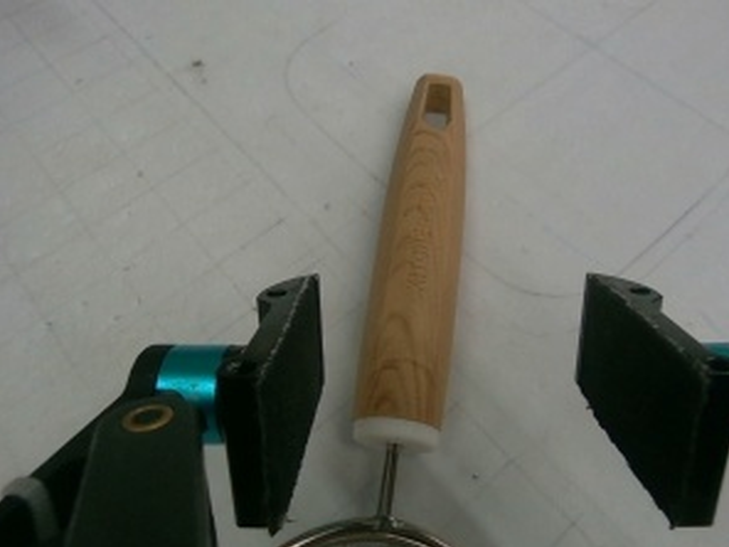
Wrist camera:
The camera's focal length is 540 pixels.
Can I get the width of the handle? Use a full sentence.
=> The physical width of the handle comes out to 2.1 centimetres.
